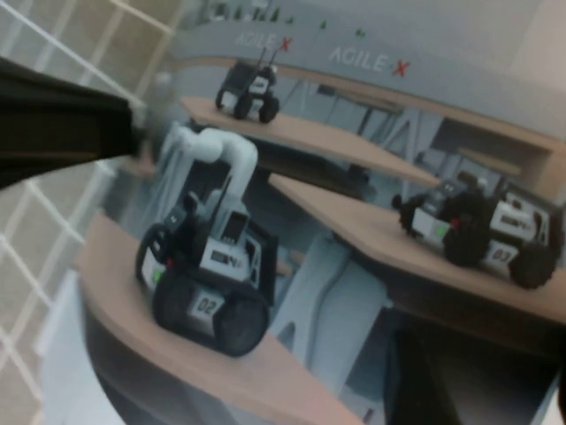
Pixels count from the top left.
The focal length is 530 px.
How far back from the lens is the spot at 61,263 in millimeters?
284mm.

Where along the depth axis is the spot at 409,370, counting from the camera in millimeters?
94mm.

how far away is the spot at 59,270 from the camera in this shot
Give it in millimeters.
284mm.

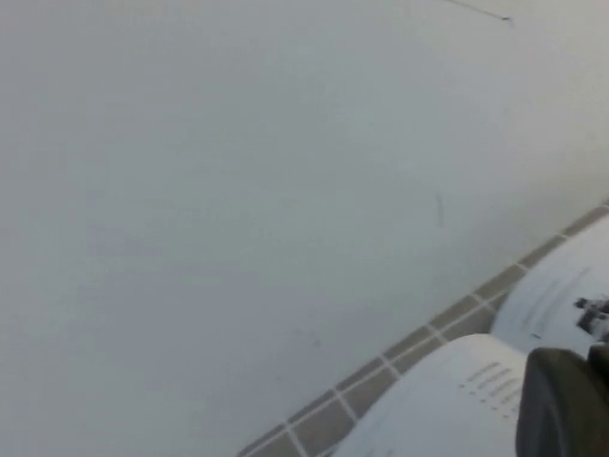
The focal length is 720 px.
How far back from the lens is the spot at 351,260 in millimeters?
580mm.

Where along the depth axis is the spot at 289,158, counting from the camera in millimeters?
512mm.

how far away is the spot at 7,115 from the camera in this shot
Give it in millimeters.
408mm.

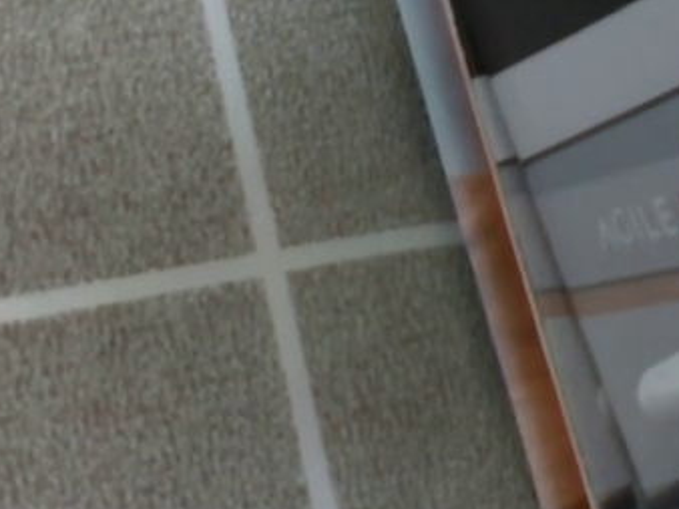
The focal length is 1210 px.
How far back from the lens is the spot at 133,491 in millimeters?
182mm.

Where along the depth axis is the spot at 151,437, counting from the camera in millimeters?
184mm.

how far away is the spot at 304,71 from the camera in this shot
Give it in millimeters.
203mm.

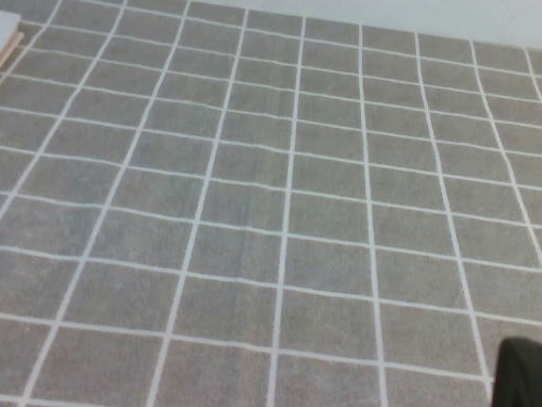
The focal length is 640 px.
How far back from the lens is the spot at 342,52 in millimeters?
518mm.

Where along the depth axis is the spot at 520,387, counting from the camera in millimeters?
98mm.

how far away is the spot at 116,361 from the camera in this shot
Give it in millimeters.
278mm.

